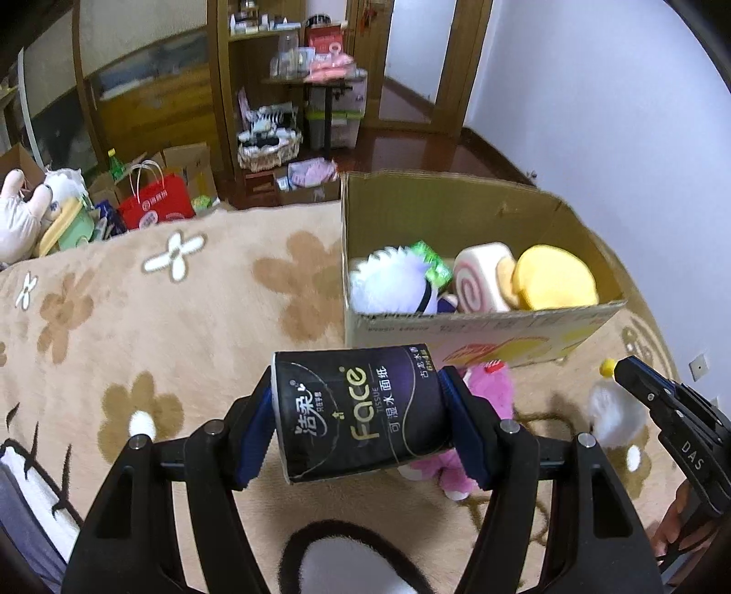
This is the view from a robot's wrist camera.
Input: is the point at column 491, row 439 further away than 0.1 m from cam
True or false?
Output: False.
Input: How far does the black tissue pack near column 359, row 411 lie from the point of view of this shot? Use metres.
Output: Approximately 0.087 m.
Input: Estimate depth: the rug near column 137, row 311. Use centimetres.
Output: Approximately 24.8 cm.
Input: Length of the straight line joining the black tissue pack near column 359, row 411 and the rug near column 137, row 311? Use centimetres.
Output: Approximately 30.4 cm.
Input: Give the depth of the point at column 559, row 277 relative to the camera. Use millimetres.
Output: Approximately 199 mm.
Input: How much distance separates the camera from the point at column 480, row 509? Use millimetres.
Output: Approximately 165 mm.
